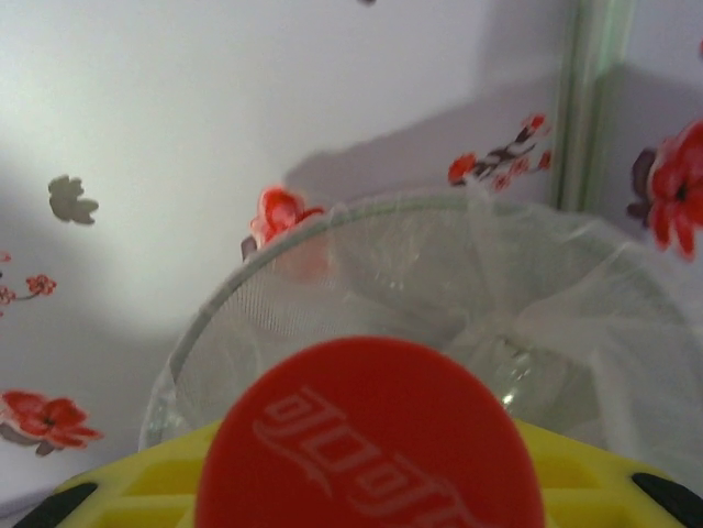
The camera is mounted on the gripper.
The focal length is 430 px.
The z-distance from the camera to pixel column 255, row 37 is 29.0 cm.
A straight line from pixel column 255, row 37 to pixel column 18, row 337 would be 33.6 cm long.
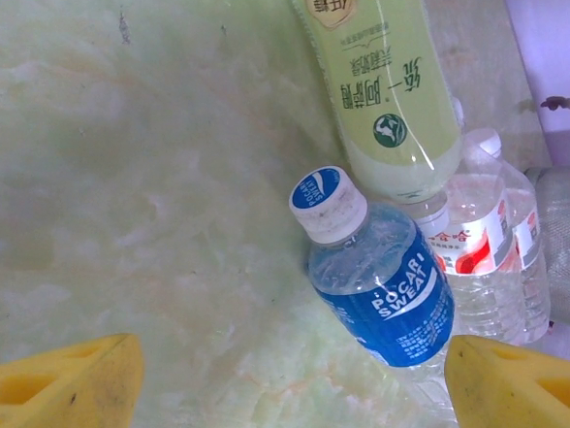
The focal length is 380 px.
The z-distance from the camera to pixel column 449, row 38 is 32.6 cm.
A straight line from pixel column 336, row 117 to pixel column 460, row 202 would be 10.6 cm long.
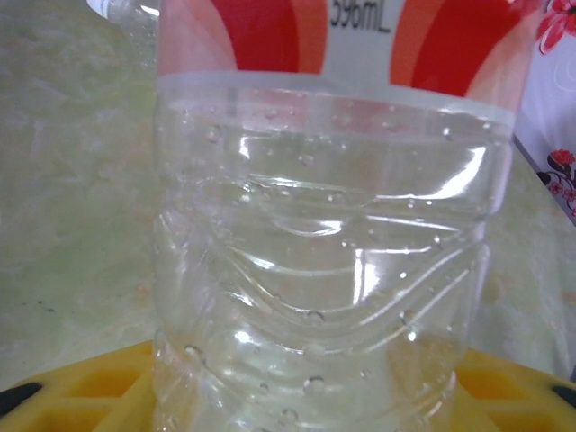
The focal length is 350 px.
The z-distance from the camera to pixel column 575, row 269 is 47.7 cm.
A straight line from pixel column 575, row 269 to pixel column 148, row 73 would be 57.3 cm long.
